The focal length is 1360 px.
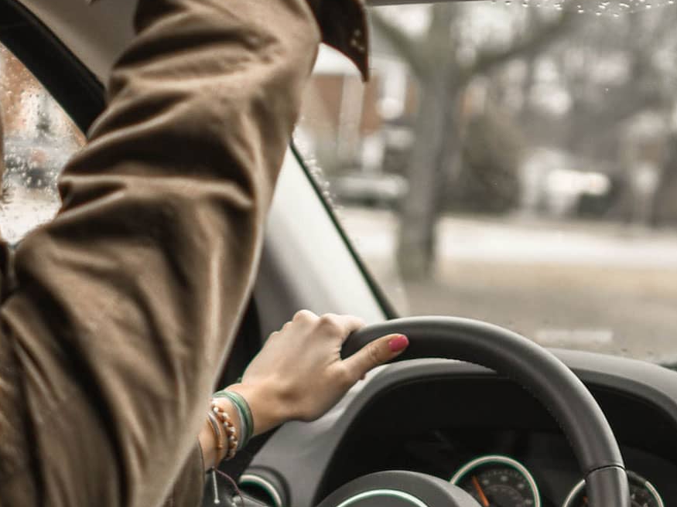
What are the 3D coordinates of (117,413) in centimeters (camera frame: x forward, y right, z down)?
(110, -17, 13)

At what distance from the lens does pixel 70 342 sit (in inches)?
43.1

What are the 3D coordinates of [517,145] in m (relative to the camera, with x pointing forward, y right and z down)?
(17.92, 2.37, -1.43)

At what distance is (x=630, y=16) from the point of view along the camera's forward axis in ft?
10.7

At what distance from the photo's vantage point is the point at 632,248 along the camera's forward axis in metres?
18.2

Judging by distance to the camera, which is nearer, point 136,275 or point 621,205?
point 136,275

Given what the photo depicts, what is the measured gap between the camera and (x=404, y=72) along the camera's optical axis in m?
13.6

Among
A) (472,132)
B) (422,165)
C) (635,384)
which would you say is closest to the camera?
(635,384)

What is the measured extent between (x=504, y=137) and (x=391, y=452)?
1533cm

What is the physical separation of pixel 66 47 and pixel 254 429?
120cm

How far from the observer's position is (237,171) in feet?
3.76

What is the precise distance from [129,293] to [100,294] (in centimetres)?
2

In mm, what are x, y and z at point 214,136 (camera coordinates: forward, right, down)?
(1126, -101, -97)

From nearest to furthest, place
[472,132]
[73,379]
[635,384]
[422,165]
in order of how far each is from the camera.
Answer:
[73,379] → [635,384] → [422,165] → [472,132]

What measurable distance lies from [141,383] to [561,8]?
2038mm

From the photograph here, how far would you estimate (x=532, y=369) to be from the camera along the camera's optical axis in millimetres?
2154

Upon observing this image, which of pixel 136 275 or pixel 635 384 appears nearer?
pixel 136 275

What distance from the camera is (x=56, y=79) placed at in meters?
3.01

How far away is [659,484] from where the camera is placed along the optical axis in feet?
8.41

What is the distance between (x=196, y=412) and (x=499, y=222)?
16999 mm

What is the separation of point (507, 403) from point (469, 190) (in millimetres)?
15163

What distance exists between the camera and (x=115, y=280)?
3.65 ft

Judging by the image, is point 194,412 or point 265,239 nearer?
point 194,412
